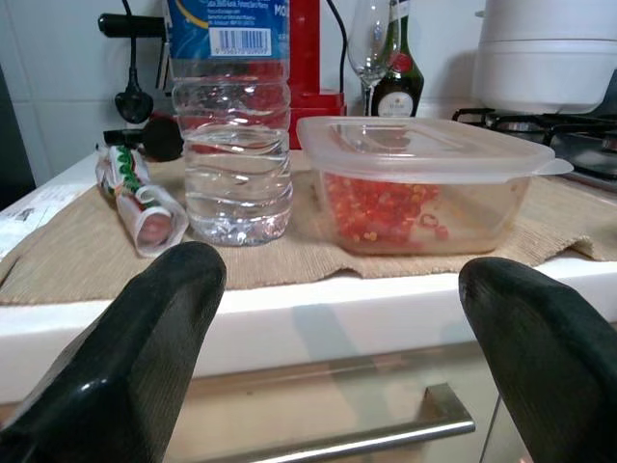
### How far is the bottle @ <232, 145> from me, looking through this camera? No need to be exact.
roughly 204 mm

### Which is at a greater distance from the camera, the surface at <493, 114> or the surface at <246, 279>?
the surface at <493, 114>

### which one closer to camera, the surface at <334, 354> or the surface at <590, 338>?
the surface at <590, 338>

